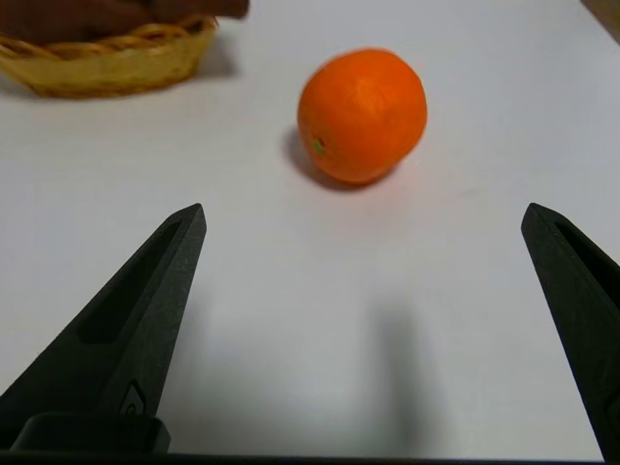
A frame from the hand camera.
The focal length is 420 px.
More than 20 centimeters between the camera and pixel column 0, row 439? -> No.
